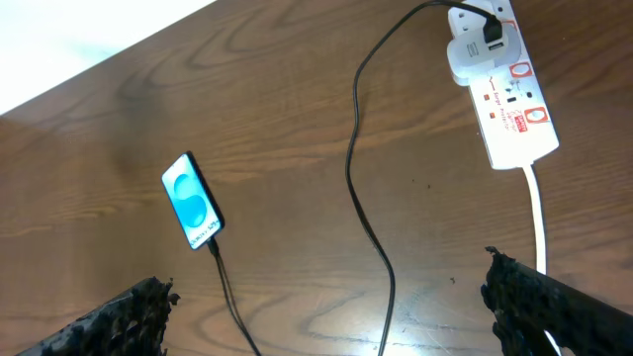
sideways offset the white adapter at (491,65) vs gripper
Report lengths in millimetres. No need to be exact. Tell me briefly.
Close to 185 mm right.
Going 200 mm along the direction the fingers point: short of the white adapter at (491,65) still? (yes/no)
Yes.
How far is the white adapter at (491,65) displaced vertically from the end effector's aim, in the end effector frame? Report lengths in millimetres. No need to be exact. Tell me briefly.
38 mm up.
